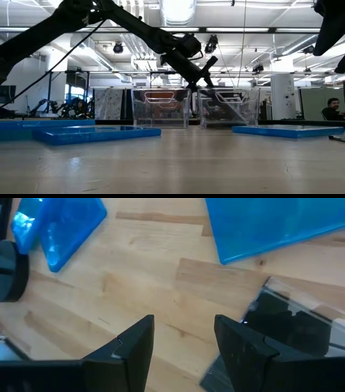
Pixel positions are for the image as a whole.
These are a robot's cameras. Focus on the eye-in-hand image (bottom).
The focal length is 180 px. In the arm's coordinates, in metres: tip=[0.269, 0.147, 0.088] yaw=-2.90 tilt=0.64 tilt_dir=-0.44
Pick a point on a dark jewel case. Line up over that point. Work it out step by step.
Dark jewel case: pixel (286, 324)
Where the gripper would land: (227, 314)
Error right in the image ≈ 0.057 m
Error up in the image ≈ -0.009 m
Image right, in the arm's axes = (cos(yaw), sin(yaw)) = (cos(-2.90), sin(-2.90)) = (-0.971, -0.239)
Image up, in the arm's axes = (-sin(yaw), cos(yaw)) = (0.239, -0.971)
Move = error right * image right + error up * image up = 0.057 * (-0.971, -0.239) + (-0.009) * (0.239, -0.971) = (-0.057, -0.005) m
Goal = tip + move = (0.269, 0.147) + (-0.057, -0.005) = (0.212, 0.142) m
Length of the move = sqrt((-0.057)^2 + (-0.005)^2) = 0.057 m
Lined up already (within 0.02 m)? 0.057 >= 0.02, so no
